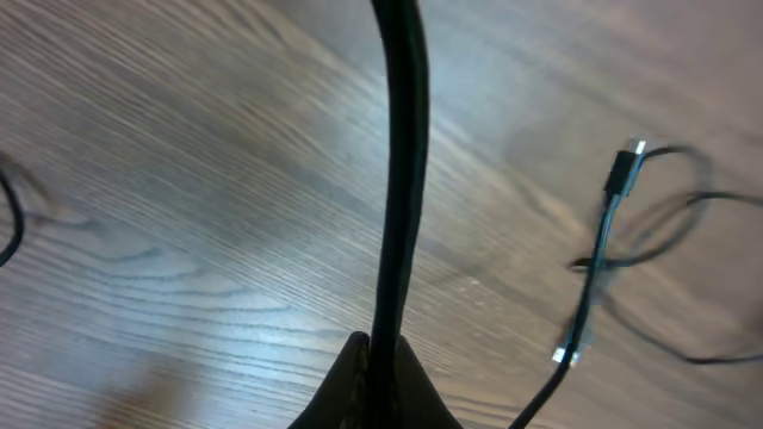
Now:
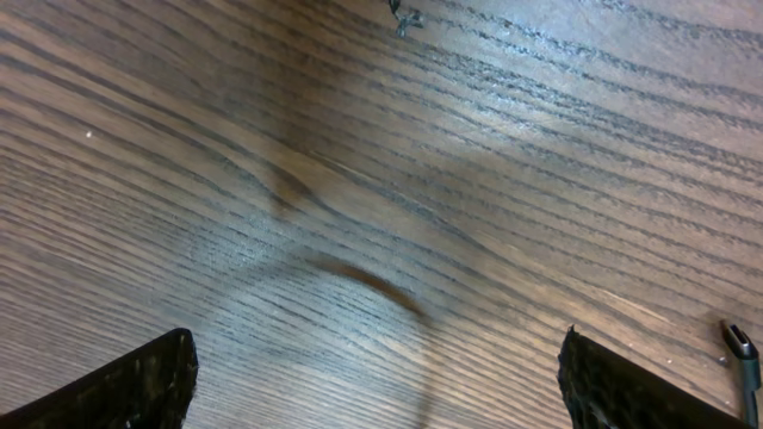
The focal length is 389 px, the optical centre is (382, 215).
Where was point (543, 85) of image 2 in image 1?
out of view
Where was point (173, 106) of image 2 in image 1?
out of view
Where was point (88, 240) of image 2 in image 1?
[129, 47]
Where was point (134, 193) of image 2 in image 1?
[167, 18]
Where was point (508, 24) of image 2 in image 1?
out of view
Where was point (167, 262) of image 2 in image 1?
[179, 69]
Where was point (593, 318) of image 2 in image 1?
[434, 134]
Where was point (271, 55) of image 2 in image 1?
out of view
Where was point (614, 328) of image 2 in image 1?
[446, 142]
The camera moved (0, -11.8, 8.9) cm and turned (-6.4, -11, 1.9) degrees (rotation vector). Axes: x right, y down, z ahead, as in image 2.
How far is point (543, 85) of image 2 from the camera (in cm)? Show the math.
Match in image 1: out of view, so can't triangulate
Depth ≈ 10.6 cm
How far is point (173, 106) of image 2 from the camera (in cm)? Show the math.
Match in image 1: out of view, so can't triangulate
Depth ≈ 10.9 cm
